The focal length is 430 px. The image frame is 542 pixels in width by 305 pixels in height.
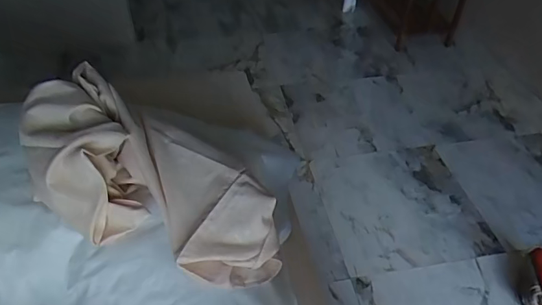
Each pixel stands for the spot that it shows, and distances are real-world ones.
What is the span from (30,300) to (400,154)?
1406 mm

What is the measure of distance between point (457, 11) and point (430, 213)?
125.9cm

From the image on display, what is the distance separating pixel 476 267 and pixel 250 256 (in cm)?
100.9

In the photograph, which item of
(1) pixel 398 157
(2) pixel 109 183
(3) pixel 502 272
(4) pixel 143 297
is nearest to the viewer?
(4) pixel 143 297

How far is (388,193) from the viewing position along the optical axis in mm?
1518

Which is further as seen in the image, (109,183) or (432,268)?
(432,268)

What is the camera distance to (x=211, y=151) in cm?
61.7

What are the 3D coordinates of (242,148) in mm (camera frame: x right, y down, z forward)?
(-51, -7, 759)

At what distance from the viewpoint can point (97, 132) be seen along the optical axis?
0.567 m

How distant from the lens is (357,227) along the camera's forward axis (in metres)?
1.395

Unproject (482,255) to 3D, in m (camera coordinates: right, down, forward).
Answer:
(0.647, 0.314, 1.320)

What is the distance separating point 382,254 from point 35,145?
105.1cm

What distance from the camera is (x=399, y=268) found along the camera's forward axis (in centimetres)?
128.8

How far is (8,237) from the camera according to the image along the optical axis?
555 millimetres

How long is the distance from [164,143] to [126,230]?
0.452ft

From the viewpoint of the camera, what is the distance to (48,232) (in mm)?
554

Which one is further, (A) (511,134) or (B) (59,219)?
(A) (511,134)

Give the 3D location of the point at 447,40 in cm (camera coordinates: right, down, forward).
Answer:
(95.8, -60.6, 234.3)

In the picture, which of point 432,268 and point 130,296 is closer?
point 130,296

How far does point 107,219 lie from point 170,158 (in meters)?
0.118

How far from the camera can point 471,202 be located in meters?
1.493

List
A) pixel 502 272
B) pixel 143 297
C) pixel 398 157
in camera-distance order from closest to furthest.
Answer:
pixel 143 297, pixel 502 272, pixel 398 157

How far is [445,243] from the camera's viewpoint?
1353 mm
